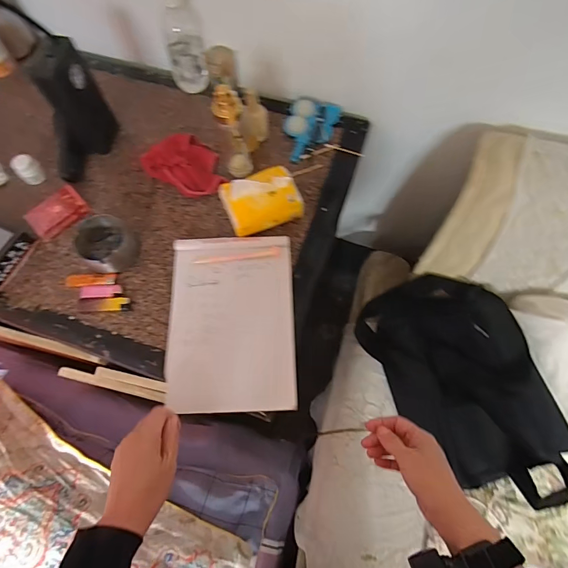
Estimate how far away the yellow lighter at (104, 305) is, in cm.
58.8
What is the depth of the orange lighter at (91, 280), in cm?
60.2
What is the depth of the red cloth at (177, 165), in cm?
66.6
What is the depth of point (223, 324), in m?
0.557
